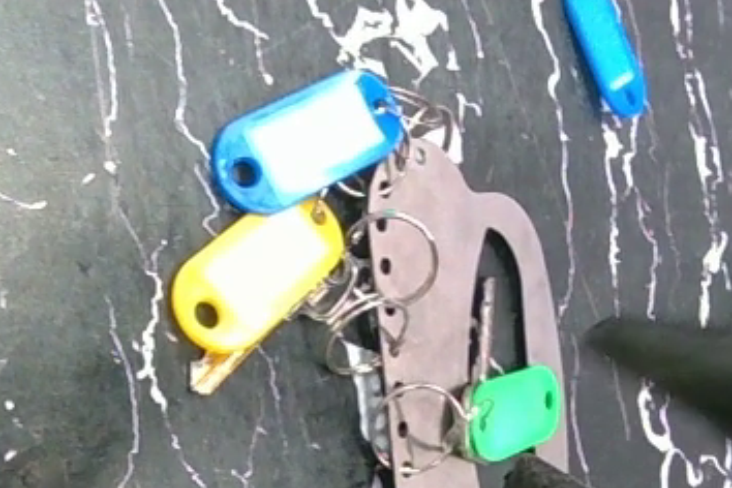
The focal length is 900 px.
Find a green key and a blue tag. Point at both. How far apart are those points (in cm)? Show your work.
Green key: pixel (515, 400), depth ≈ 24.5 cm
Blue tag: pixel (327, 131), depth ≈ 19.9 cm
Difference in the image plane ≈ 8.1 cm
Depth difference = 24.5 - 19.9 = 4.6 cm
Total distance = √(difference in the image plane² + depth difference²) = √(8.1² + 4.6²) = 9.3 cm
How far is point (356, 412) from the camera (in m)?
0.219
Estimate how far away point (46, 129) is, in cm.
16.8
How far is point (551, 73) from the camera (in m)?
0.276
